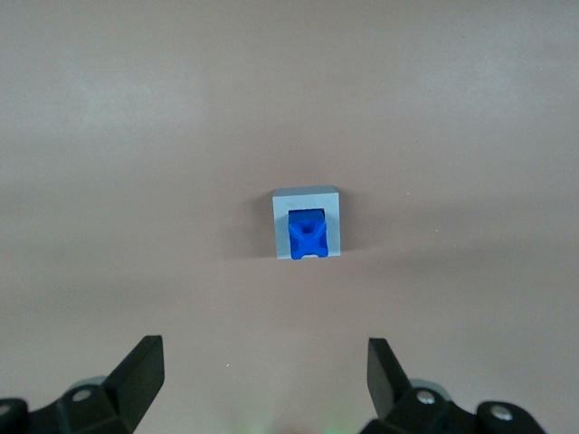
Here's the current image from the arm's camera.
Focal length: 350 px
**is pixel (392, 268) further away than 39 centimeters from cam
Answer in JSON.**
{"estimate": true}

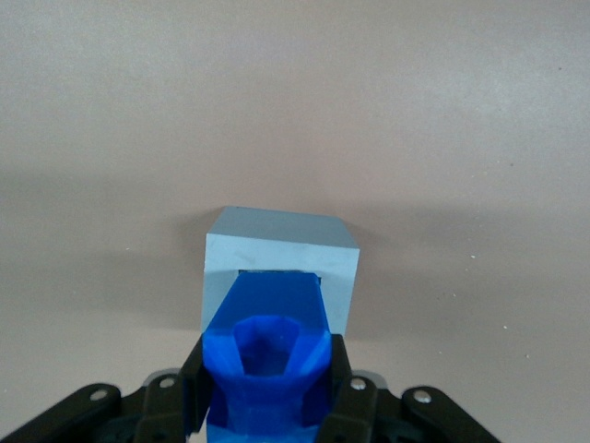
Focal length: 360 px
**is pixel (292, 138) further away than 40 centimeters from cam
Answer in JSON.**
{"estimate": false}

